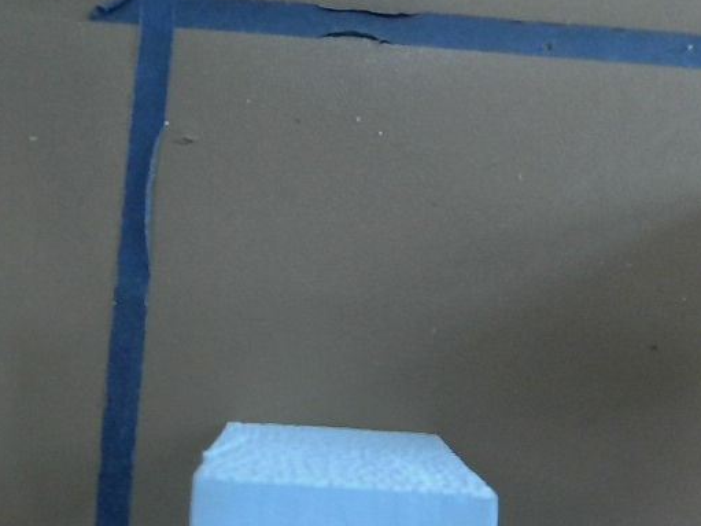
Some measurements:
Quick check: how far is pixel (x=548, y=256) from pixel (x=306, y=154) in centimeters?
Answer:
7.6 centimetres
Taking 8 centimetres as the threshold, is pixel (x=548, y=256) beyond it from the camera? True or false?
Answer:
true
Estimate the true distance between pixel (x=493, y=298) and pixel (x=11, y=295). [centimeters]
Answer:
13.8 centimetres
What is the distance between pixel (x=436, y=2) and pixel (x=62, y=254), measured point to point in centimeters?
Answer:
13.1 centimetres
i need the depth for pixel (x=62, y=254)
[centimeters]
Answer:
17.8 centimetres
Compute the depth of pixel (x=240, y=40) in camera coordinates. [centimeters]
Answer:
18.4 centimetres
